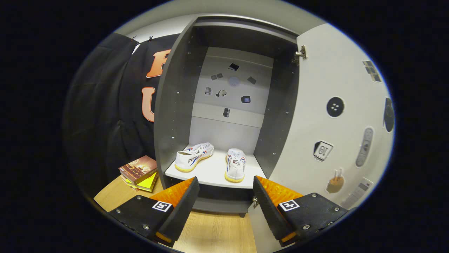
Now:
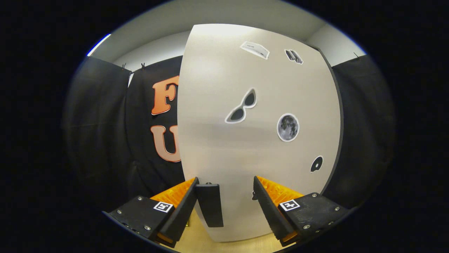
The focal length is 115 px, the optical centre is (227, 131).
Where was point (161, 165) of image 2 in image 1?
[143, 126]
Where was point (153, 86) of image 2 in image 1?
[154, 54]
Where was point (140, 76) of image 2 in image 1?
[145, 46]
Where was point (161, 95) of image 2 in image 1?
[159, 62]
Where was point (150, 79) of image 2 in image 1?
[153, 49]
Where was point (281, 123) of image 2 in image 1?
moved
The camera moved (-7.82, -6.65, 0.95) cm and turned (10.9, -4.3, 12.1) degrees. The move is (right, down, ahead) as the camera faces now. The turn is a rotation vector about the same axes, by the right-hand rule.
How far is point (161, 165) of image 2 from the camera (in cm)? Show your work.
Same point in image 1: (143, 126)
Lens distortion: too large to triangulate
Estimated depth ≈ 75.8 cm
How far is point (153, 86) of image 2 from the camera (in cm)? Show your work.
Same point in image 1: (154, 54)
Lens distortion: too large to triangulate
Estimated depth ≈ 78.4 cm
